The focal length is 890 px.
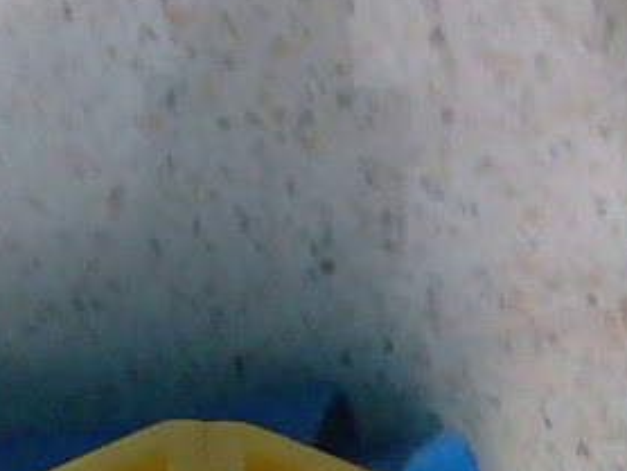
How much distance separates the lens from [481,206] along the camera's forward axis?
177 millimetres

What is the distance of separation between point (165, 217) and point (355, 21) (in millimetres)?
53

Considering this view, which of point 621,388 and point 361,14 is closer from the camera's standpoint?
point 361,14

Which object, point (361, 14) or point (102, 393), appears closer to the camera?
point (361, 14)

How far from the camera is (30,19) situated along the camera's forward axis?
16.3 centimetres

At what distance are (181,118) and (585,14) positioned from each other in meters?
0.08

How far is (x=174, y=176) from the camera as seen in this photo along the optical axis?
17.3 cm

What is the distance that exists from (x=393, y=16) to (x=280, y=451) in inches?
4.08

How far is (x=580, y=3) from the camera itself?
167 millimetres

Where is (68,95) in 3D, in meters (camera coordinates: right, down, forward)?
(-0.048, -0.027, 0.168)

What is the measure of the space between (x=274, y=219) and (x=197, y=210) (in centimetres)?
1.5

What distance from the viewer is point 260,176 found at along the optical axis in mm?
174

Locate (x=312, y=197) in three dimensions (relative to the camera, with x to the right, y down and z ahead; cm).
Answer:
(-0.1, -0.8, 17.6)

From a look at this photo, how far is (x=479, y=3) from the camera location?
166 millimetres

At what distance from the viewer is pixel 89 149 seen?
171 mm

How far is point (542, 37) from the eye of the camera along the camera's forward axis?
0.17m

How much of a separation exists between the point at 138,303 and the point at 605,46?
10.3 centimetres

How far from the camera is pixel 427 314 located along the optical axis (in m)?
0.18

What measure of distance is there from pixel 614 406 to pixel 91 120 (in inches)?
4.70

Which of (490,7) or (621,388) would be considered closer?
(490,7)

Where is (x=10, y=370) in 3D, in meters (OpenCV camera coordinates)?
(-0.064, 0.029, 0.184)
